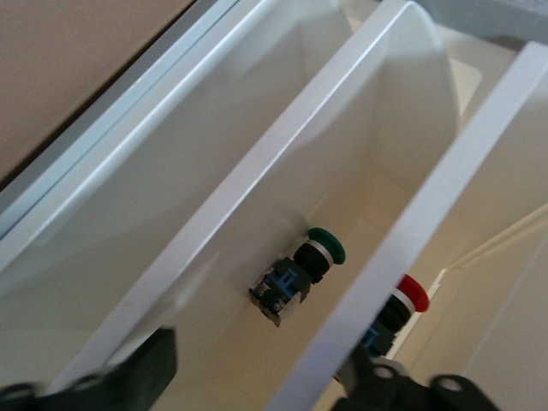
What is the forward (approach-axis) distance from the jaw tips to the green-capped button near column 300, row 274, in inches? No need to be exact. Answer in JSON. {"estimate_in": 4}
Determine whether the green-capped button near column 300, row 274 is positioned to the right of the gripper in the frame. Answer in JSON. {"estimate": true}
